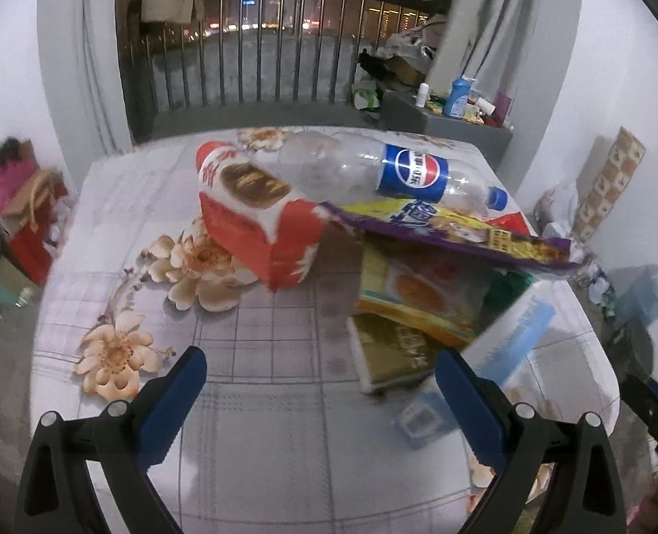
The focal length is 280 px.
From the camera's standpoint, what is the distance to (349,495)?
13.3 cm

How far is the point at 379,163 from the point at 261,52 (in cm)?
212.7

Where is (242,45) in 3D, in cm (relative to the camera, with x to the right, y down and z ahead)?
(-63.1, -169.1, 158.4)

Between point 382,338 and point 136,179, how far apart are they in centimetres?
40.7

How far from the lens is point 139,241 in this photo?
262mm

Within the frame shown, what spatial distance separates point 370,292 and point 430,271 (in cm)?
5.6

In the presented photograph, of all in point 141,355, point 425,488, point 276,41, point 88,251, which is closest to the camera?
point 425,488

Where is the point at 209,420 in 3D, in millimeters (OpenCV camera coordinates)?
(-80, 103, 157)

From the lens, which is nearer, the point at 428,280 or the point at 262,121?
the point at 428,280

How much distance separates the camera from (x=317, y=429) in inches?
6.41

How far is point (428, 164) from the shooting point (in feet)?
0.960

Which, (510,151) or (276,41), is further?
(276,41)

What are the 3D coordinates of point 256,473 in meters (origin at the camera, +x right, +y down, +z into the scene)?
(-0.044, 0.128, 0.138)

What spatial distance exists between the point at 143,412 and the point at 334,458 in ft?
0.439

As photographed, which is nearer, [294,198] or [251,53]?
[294,198]

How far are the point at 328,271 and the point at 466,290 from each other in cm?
12.0

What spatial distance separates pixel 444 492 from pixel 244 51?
8.032 ft

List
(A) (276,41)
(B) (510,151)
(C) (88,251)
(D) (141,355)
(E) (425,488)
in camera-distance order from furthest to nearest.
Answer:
(A) (276,41), (B) (510,151), (C) (88,251), (D) (141,355), (E) (425,488)

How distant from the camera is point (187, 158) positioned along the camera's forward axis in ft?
1.231

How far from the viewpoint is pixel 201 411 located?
0.528ft

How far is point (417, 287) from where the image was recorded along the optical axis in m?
0.192

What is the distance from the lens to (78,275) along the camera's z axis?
21.8 cm

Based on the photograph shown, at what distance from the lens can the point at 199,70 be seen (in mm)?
1647
